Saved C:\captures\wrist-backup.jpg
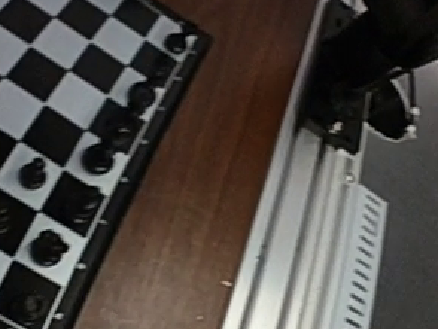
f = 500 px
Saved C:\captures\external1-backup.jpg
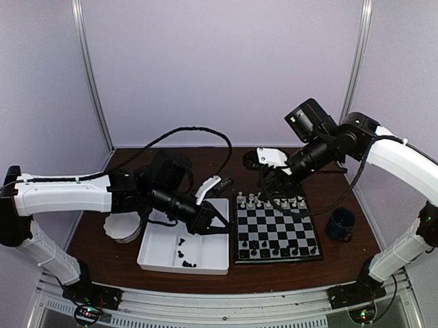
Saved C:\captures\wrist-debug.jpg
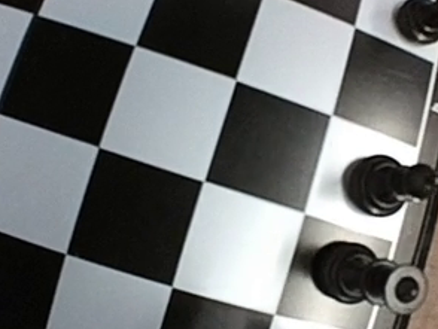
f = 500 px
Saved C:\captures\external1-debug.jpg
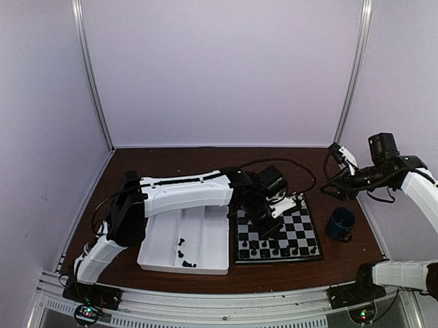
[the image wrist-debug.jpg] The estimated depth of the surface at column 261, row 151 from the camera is 14.7 cm.
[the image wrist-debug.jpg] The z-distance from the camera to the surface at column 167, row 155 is 14.3 cm.
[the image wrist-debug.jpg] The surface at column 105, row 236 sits 13.8 cm from the camera.
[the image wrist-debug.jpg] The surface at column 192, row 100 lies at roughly 14.5 cm from the camera.
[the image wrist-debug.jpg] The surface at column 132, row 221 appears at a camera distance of 13.9 cm.
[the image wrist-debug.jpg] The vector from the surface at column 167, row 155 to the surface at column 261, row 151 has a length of 2.7 cm.
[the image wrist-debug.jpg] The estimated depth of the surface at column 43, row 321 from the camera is 13.3 cm.
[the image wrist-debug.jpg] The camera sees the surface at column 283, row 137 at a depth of 14.8 cm.
